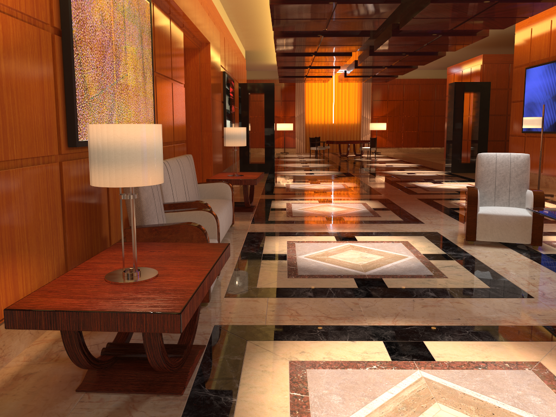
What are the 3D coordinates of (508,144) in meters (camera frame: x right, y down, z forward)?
(7.31, -1.43, 15.25)

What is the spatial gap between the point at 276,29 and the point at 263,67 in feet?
43.7

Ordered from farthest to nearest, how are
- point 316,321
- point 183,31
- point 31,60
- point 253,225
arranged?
point 183,31
point 253,225
point 316,321
point 31,60

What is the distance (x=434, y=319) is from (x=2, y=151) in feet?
8.98

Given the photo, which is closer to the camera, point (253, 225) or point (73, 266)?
point (73, 266)

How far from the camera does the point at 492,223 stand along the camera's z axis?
505 cm

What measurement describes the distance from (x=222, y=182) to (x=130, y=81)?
80.0 inches

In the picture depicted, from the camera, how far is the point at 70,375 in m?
2.46

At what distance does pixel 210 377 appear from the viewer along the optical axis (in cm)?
243

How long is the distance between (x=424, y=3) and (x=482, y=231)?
4783mm

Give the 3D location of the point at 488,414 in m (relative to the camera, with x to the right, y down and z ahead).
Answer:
(0.92, 0.99, 2.11)

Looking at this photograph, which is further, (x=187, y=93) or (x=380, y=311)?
(x=187, y=93)

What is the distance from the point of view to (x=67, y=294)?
2100 millimetres

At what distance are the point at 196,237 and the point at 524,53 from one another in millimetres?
10415

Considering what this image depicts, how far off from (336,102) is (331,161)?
718 centimetres

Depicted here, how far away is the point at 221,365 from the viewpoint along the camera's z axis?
2553mm

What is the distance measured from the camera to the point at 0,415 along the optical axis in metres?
2.12

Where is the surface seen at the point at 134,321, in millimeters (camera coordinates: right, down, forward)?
(-565, 519, 1892)

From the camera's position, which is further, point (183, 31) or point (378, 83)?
point (378, 83)

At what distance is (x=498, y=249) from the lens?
4.97 m

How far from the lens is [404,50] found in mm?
12630

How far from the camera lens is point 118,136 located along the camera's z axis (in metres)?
2.10

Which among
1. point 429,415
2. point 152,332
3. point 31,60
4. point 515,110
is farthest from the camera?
point 515,110
